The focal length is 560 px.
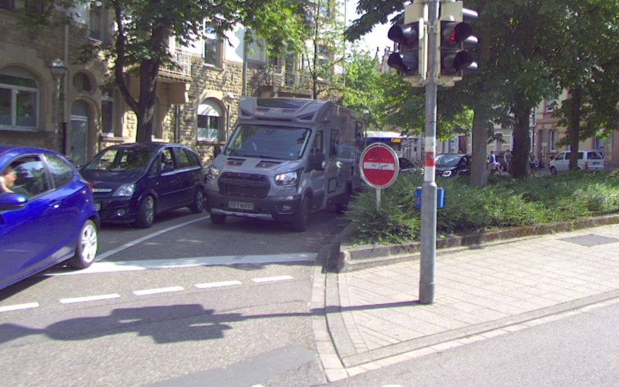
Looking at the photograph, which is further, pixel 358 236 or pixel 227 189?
pixel 227 189

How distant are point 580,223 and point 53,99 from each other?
16711 millimetres

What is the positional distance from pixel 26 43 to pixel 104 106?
15.7ft

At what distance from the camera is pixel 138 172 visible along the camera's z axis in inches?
411

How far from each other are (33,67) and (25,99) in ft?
6.71

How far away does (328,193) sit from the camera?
12.2 meters

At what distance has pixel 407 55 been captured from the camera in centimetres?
545

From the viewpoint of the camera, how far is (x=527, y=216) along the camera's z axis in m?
10.1

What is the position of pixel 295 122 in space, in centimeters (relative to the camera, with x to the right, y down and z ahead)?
(-29, -141, 1146)

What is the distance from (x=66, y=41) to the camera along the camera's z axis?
19.3 m

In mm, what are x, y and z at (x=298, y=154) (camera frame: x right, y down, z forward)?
(-220, -746, 10909)

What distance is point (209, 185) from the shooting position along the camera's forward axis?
10.5 m

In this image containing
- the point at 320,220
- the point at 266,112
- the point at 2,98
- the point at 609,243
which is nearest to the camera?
the point at 609,243

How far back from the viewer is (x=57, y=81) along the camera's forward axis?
1553cm

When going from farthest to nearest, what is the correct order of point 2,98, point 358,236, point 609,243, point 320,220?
point 2,98 → point 320,220 → point 609,243 → point 358,236

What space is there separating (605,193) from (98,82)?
17.5m

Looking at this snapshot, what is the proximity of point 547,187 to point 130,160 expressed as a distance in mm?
9589

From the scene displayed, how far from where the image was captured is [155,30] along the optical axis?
57.3ft

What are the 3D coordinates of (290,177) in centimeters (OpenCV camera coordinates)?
(-35, -30, 1041)

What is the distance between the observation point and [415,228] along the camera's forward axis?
8.47 meters

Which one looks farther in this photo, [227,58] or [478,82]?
[227,58]

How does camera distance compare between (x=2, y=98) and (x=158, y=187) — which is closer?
(x=158, y=187)

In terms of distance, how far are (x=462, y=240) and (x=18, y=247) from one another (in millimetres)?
6181
